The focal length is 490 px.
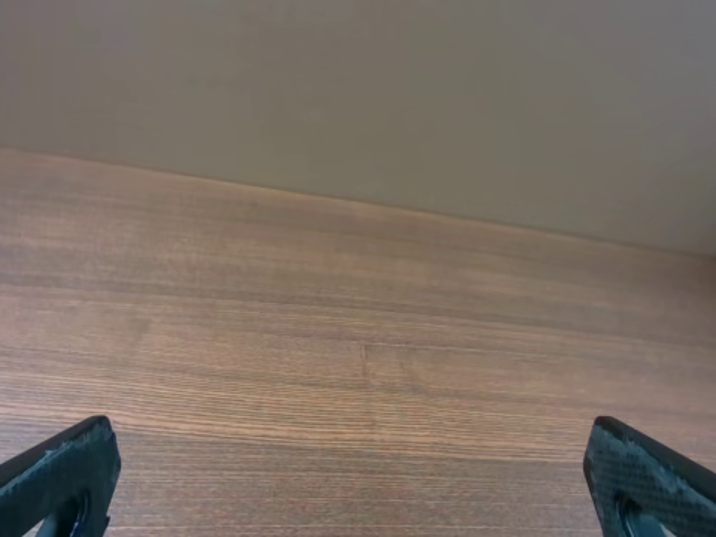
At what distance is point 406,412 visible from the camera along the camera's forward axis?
334 mm

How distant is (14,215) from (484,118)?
50.3 centimetres

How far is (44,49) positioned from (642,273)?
740 mm

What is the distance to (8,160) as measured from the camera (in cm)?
52.2

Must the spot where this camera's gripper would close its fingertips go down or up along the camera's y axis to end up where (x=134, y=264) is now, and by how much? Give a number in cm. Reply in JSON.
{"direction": "up", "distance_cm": 3.7}

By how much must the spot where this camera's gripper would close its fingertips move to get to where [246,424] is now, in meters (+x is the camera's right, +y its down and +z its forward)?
(-0.067, 0.062, 0.202)

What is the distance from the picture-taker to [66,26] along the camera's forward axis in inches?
19.10

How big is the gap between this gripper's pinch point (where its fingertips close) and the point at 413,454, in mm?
229

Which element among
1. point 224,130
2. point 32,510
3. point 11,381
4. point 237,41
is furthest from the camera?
point 224,130

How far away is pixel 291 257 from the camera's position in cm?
47.6

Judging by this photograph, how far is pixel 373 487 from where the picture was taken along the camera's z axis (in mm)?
279

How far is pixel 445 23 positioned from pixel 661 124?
0.31 meters

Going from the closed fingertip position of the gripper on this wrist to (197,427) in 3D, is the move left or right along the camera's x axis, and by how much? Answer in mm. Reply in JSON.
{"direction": "left", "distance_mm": 94}

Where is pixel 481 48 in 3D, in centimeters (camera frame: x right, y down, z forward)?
(13.6, -24.2, 53.3)

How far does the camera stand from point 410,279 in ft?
1.60

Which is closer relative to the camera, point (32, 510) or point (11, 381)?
point (32, 510)

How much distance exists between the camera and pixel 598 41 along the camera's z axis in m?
0.54

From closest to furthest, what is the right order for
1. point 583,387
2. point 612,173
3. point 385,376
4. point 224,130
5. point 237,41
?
point 385,376 → point 583,387 → point 237,41 → point 224,130 → point 612,173

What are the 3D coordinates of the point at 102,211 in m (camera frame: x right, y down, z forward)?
(-0.253, -0.057, 0.476)

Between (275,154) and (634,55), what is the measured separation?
1.414ft

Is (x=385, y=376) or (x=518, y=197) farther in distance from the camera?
(x=518, y=197)

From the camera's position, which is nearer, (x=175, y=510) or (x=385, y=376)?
(x=175, y=510)

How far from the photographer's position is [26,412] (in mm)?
272

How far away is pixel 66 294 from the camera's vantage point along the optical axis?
1.189 feet

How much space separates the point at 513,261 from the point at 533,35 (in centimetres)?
25.2

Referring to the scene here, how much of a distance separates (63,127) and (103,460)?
568 millimetres

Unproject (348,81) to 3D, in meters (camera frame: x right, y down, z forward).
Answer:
(-0.011, -0.209, 0.540)
